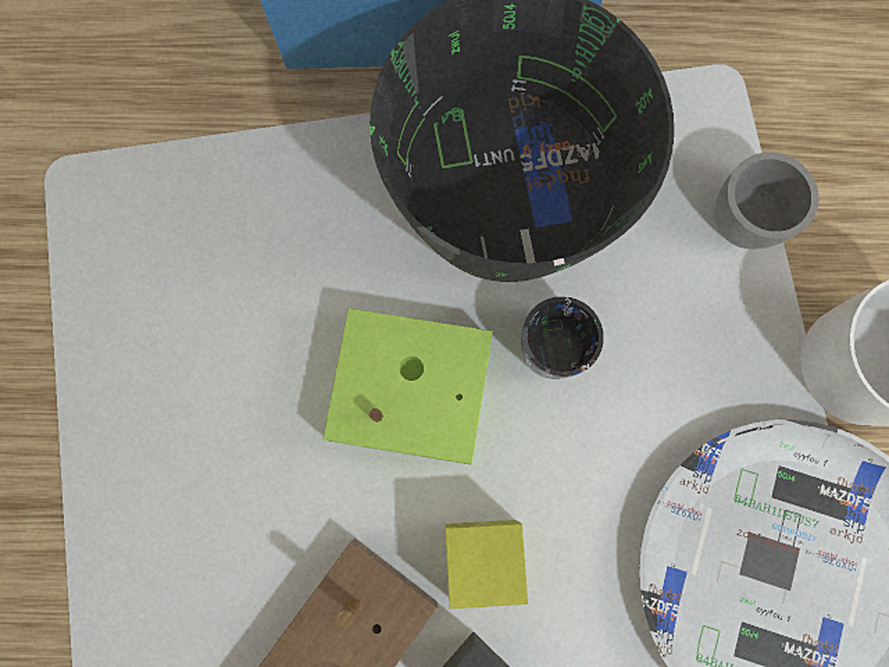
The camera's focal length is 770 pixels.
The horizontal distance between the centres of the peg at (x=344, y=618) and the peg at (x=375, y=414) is 11.3 centimeters.
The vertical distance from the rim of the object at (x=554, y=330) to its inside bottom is 3.8 centimeters.
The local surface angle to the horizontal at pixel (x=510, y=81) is 78°.
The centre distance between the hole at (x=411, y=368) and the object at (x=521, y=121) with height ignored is 14.5 centimeters.
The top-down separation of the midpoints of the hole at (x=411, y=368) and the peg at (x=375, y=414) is 3.6 centimeters.
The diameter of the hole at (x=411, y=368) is 1.5 centimeters.
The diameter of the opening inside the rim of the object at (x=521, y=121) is 16.5 centimeters.
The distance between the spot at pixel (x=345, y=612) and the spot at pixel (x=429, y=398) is 13.3 centimeters.
